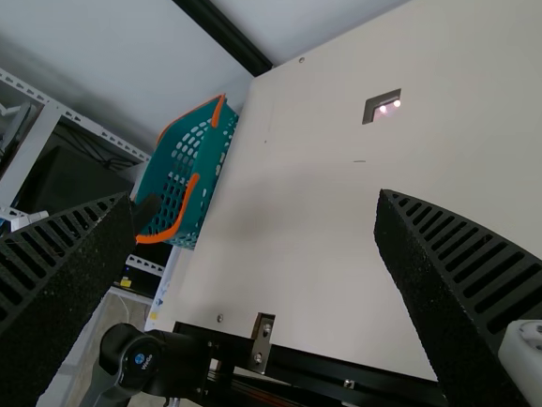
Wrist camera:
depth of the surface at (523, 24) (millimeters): 462
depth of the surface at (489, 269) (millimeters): 77
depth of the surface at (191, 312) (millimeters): 688
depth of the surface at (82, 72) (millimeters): 1183
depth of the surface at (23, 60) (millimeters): 1203
